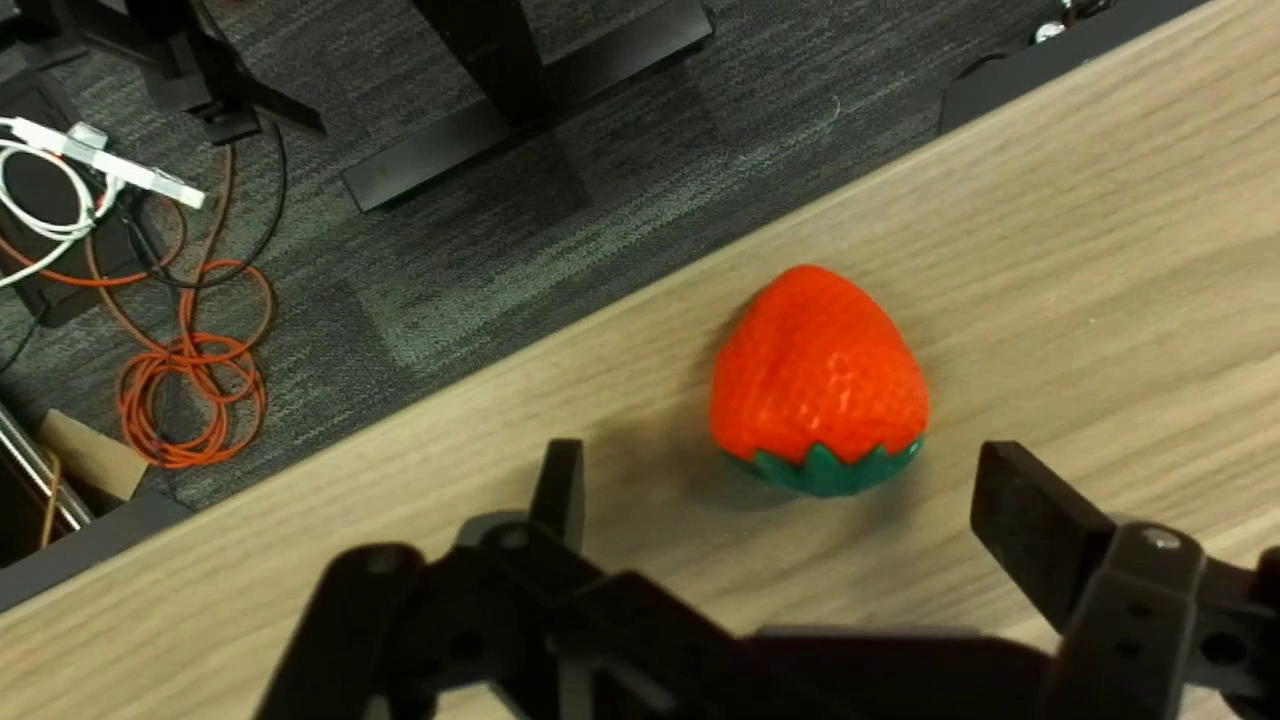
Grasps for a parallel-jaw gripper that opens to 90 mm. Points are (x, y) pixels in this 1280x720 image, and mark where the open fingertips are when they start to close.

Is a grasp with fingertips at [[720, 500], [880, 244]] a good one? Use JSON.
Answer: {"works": true}

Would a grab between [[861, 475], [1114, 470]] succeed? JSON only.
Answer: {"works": false, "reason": "finger_hits_object"}

